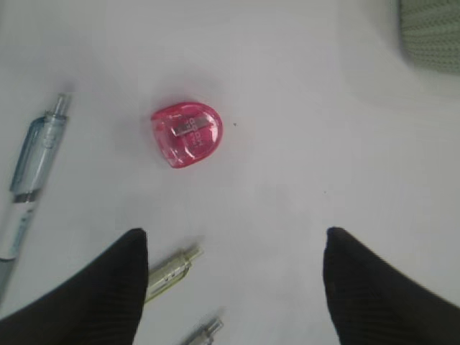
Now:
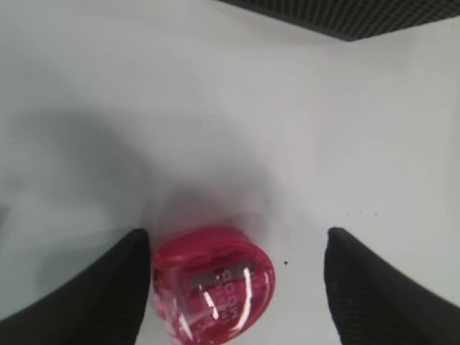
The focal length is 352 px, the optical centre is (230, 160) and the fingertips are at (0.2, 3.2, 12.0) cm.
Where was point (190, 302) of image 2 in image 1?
[174, 138]
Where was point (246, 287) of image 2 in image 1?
[205, 129]
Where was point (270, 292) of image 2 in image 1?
[220, 132]
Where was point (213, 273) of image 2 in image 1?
[184, 121]
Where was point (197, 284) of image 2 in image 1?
[177, 127]
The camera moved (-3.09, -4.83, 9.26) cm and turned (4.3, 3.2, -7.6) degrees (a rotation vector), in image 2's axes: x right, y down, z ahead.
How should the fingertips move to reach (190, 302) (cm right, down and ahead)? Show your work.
Match in image 1: (174, 138)
Lens distortion: small
Without the rotation = (174, 138) rotated by (-4.3, -3.2, 7.6) degrees = (156, 156)
Shift in y = 156 - 302 = -146 px
Pixels from centre = 156 - 160 = -4 px
Depth = (focal length * move down - pixels from centre * move ahead) / shift = (352 * (-4.83) - (-4) * 9.26) / (-146) = (-1700.16 - (-37.04)) / (-146) = -1663.12 / (-146) = 11.4 cm
Right of the camera = (x - centre x) * depth / focal length = (190 - 230) * 11.4 / 352 = -1.3 cm
Down from the camera = (y - centre y) * depth / focal length = (302 - 160) * 11.4 / 352 = 4.6 cm
Offset = (right, down, depth) - fingertips = (-1.3, 4.6, 11.4) - (0.2, 3.2, 12.0) = (-1.5, 1.4, -0.6) cm
Is that point where the fingertips would close? maybe
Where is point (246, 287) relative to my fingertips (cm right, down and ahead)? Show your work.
Match in image 1: (205, 129)
Lens distortion: small
Without the rotation = (205, 129) rotated by (-4.3, -3.2, 7.6) degrees = (188, 151)
Shift in y = 151 - 287 = -136 px
Pixels from centre = 151 - 160 = -9 px
Depth = (focal length * move down - pixels from centre * move ahead) / shift = (352 * (-4.83) - (-9) * 9.26) / (-136) = (-1700.16 - (-83.34)) / (-136) = -1616.82 / (-136) = 11.9 cm
Right of the camera = (x - centre x) * depth / focal length = (246 - 230) * 11.9 / 352 = 0.5 cm
Down from the camera = (y - centre y) * depth / focal length = (287 - 160) * 11.9 / 352 = 4.3 cm
Offset = (right, down, depth) - fingertips = (0.5, 4.3, 11.9) - (0.2, 3.2, 12.0) = (0.3, 1.1, -0.1) cm
Is that point where the fingertips would close? yes
